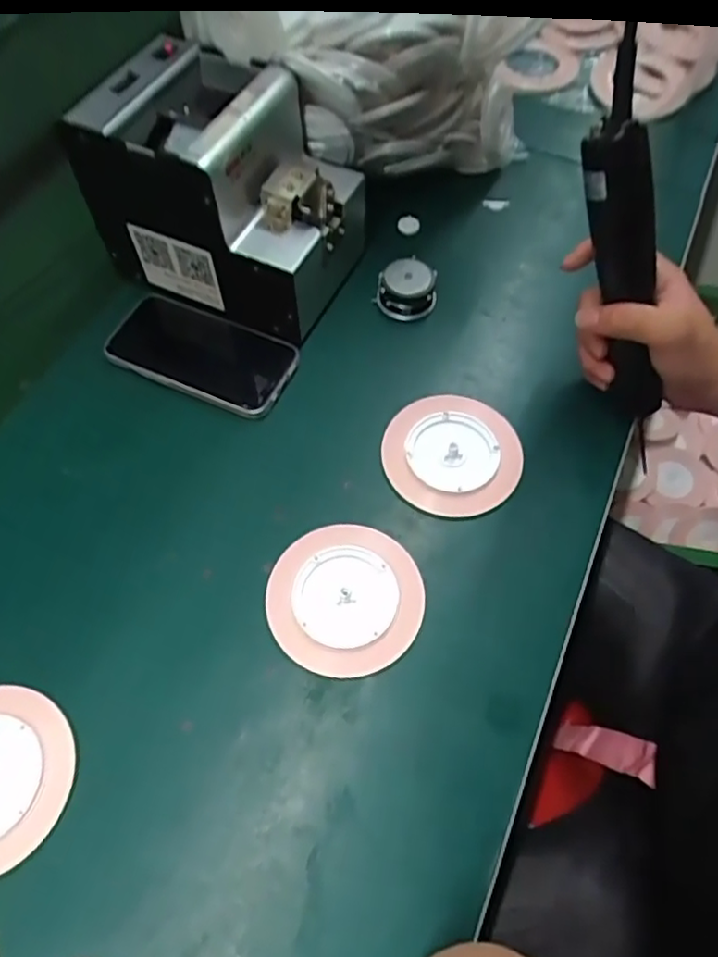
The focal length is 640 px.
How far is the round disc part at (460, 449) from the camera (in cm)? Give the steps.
Edge pixels: (380, 456), (523, 456)
True span: about 10.6 cm
Span in pixels = 523 - 380 = 143 px
Depth = focal length * true span / span in pixels = 640 * 10.6 / 143 = 47.4 cm
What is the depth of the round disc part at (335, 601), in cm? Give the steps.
Edge pixels: (265, 601), (425, 601)
True span: about 10.5 cm
Span in pixels = 425 - 265 = 160 px
Depth = focal length * true span / span in pixels = 640 * 10.5 / 160 = 42.0 cm
